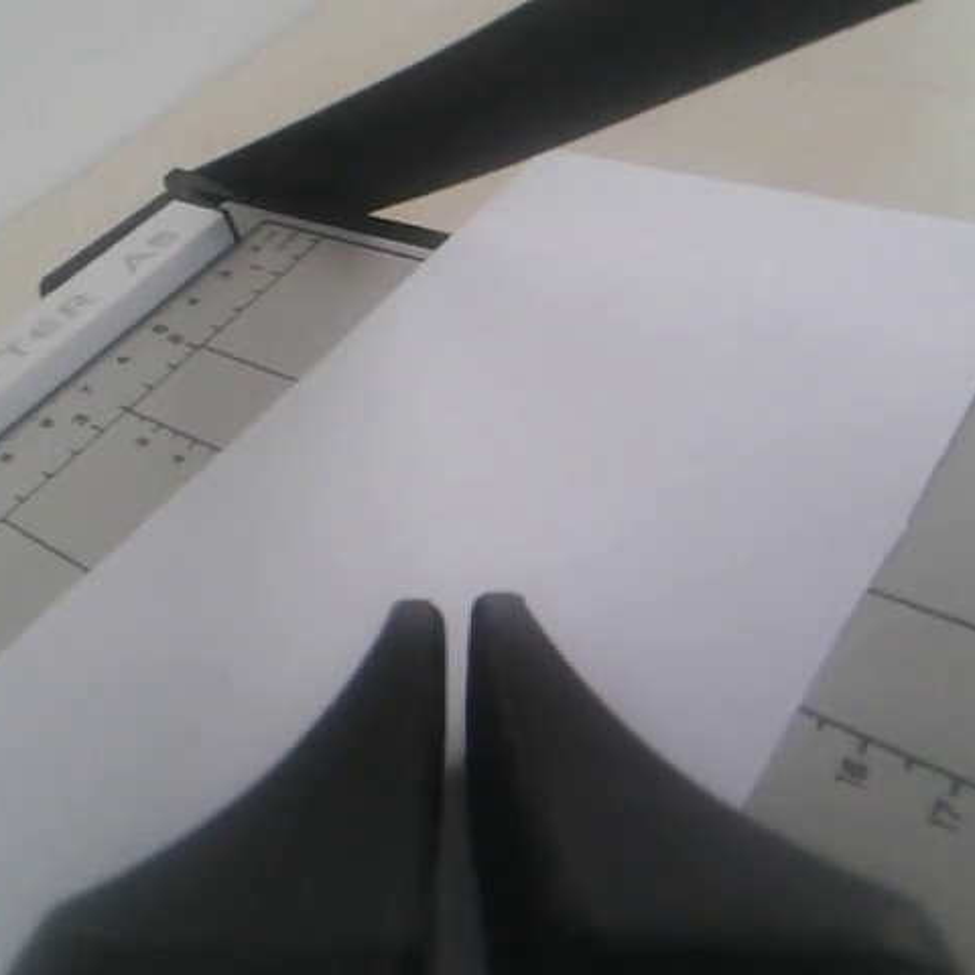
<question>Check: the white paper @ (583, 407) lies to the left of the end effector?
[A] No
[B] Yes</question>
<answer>[A] No</answer>
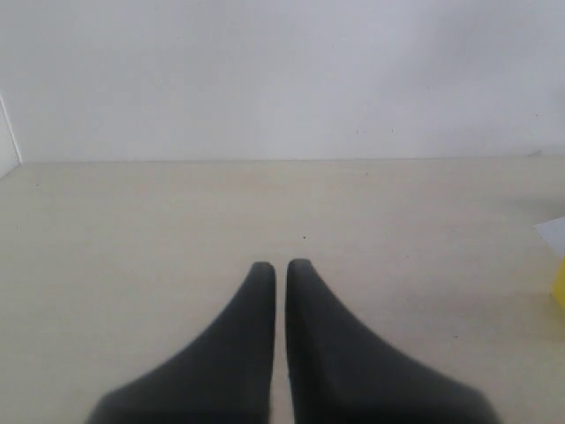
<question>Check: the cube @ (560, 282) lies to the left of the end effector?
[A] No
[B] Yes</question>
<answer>[A] No</answer>
